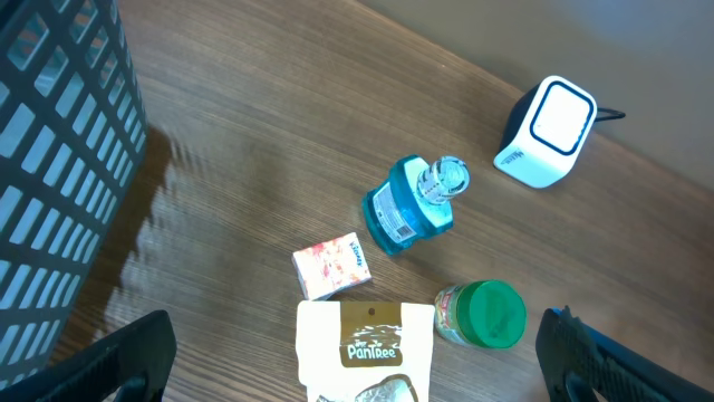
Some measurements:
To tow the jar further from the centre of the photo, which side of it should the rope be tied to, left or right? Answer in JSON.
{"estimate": "right"}

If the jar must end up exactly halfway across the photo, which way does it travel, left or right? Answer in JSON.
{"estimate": "left"}

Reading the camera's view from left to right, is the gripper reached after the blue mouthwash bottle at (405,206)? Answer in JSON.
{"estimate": "no"}

